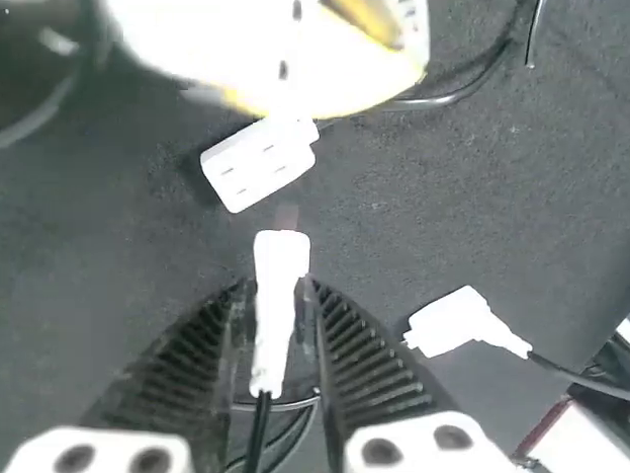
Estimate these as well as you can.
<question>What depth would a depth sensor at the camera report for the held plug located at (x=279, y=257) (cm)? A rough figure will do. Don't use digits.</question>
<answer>thirteen centimetres</answer>
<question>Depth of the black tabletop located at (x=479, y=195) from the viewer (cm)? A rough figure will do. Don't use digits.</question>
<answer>twenty-nine centimetres</answer>
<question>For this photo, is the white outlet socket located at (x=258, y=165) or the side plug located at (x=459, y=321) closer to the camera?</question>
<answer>the white outlet socket</answer>
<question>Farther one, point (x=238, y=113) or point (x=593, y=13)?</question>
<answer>point (x=593, y=13)</answer>
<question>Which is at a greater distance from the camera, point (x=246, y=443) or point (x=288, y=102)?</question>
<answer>point (x=246, y=443)</answer>
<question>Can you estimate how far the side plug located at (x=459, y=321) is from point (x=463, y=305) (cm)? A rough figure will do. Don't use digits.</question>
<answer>one centimetre</answer>
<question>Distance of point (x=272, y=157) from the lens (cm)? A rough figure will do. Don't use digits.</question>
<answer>twenty-two centimetres</answer>
